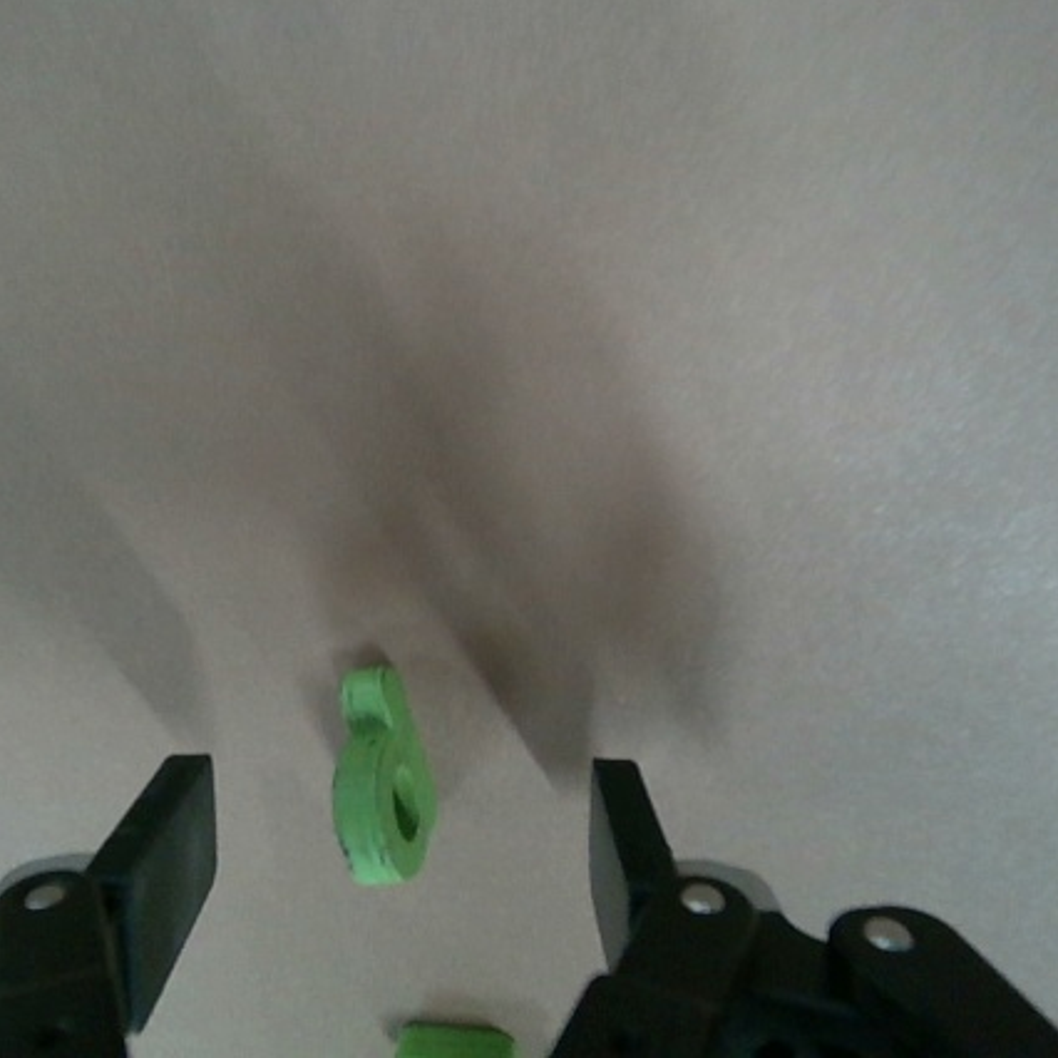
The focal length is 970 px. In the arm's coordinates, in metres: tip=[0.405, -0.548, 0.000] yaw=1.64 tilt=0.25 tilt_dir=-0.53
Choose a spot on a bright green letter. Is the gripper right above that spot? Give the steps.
Bright green letter: pixel (386, 781)
Spot straight below the gripper: (399, 836)
Offset right in the picture ≈ 0.000 m
Offset up in the picture ≈ 0.015 m
Picture right, in the arm's axes = (cos(yaw), sin(yaw)) = (cos(1.64), sin(1.64)) = (-0.069, 0.998)
Picture up, in the arm's axes = (-sin(yaw), cos(yaw)) = (-0.998, -0.069)
Move = offset right × picture right + offset up × picture up = 0.000 × (-0.069, 0.998) + 0.015 × (-0.998, -0.069) = (-0.015, -0.001) m
Goal = tip + move = (0.405, -0.548) + (-0.015, -0.001) = (0.390, -0.549) m
Length of the move = √((-0.015)² + (-0.001)²) = 0.015 m
Lined up (within 0.02 m)? 0.015 < 0.02, so yes
